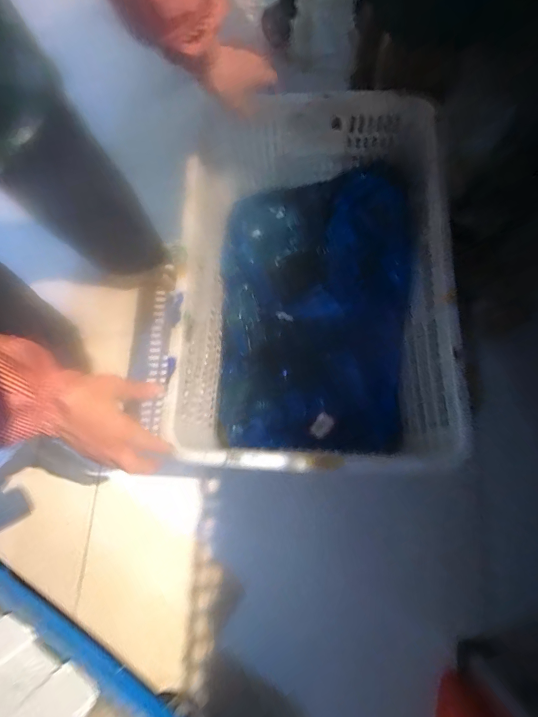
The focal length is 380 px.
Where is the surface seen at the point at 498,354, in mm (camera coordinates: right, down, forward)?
(539, -9, 897)

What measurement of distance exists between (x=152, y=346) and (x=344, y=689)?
31.21 inches

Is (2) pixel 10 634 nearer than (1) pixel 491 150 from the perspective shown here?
Yes

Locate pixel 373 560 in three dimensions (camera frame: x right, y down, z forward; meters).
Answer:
(0.214, 0.414, 0.780)

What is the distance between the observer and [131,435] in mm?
401

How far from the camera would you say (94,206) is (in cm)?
84.4

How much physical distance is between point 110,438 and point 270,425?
394mm

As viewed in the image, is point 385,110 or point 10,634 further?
point 385,110

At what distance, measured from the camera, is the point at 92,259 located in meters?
0.864

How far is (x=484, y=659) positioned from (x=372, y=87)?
1021mm

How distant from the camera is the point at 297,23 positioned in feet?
3.553

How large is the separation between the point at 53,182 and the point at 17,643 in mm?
826

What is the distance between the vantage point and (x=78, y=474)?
83.9 cm

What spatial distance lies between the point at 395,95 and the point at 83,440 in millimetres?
737

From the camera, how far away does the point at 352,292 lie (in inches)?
26.33

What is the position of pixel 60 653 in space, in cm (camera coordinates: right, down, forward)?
(-32.7, 46.2, 59.9)

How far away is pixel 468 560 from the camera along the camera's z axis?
28.93 inches

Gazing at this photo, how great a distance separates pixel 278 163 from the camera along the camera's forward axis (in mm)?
785

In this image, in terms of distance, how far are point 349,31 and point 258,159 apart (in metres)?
0.640

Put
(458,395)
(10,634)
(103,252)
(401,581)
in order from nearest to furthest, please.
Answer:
(458,395)
(10,634)
(401,581)
(103,252)

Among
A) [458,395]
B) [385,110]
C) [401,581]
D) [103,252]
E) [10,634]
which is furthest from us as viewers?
[103,252]

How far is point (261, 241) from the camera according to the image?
76.9cm
